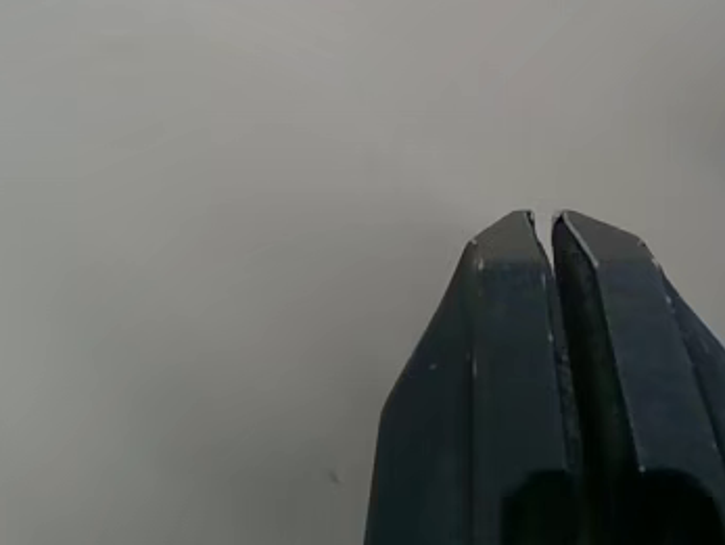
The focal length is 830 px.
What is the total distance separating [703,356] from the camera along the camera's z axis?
0.07m

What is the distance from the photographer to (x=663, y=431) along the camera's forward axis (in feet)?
0.20

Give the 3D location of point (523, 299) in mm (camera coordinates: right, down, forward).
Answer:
(14, 2, 71)

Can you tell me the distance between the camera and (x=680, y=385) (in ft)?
0.21

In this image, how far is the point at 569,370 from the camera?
0.218 ft

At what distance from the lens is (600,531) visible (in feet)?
0.21

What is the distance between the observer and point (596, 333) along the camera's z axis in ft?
0.23

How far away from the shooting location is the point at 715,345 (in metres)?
0.07

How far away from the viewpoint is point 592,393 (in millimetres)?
66

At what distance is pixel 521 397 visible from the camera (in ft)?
0.21
